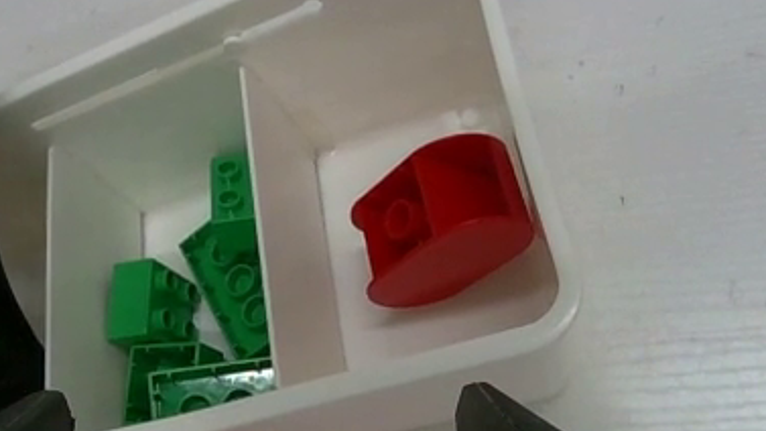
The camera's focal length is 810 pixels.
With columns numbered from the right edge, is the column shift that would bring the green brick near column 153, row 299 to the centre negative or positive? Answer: Negative
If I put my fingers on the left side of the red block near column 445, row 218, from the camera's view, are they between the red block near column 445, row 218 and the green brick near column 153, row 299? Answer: Yes
